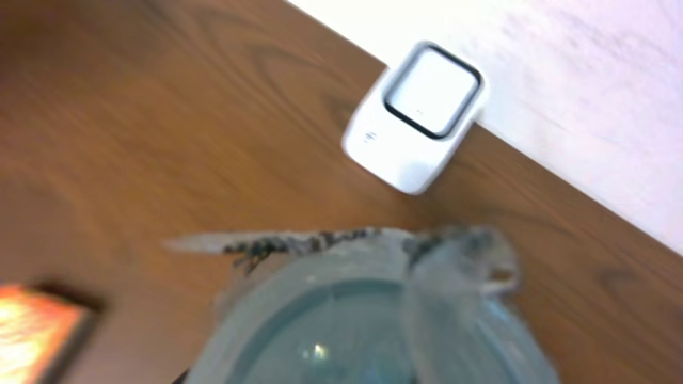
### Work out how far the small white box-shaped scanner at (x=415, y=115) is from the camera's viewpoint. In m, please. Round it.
Roughly 0.31 m.

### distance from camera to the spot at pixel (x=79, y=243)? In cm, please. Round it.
It's about 26 cm away.

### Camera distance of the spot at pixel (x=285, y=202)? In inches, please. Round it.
Its depth is about 12 in.

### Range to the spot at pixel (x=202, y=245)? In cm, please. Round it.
It's 28 cm away.

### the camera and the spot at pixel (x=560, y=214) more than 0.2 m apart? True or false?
true

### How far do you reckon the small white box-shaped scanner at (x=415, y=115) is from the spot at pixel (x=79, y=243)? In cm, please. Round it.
Estimated: 29 cm.

